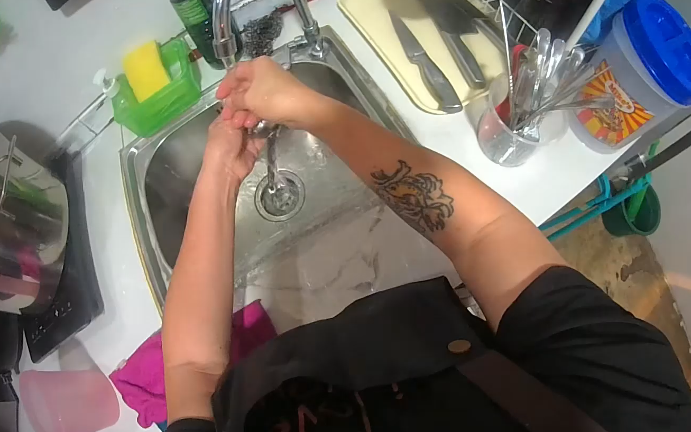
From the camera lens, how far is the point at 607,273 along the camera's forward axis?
1166 millimetres

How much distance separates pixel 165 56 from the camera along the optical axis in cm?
49.8

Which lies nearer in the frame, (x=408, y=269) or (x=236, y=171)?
(x=236, y=171)

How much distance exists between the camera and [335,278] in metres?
0.421

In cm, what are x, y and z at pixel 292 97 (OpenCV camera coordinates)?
(-5.2, -10.9, 28.9)

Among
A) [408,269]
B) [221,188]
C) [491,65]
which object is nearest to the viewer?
[221,188]

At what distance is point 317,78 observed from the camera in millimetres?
512

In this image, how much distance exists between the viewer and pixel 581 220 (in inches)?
25.06

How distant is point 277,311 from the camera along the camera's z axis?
0.416 m

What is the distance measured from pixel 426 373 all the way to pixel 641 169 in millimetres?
790

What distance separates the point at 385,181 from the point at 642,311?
164.0 cm

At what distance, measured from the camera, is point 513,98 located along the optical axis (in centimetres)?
36.5

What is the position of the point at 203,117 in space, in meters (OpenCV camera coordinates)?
(-0.272, -0.179, 0.553)

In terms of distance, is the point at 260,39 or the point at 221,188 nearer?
the point at 221,188

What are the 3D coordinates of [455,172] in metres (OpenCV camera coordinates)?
(0.095, -0.037, 0.269)

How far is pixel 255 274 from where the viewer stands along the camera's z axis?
0.428 metres

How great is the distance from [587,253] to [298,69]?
4.818 feet

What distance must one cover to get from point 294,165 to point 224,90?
0.348 m

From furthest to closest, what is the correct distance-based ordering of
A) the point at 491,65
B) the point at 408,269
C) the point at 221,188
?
the point at 491,65 → the point at 408,269 → the point at 221,188

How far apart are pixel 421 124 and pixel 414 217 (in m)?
0.226

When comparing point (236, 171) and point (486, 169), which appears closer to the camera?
point (236, 171)

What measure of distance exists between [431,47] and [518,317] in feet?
1.511

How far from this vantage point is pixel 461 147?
0.439 m
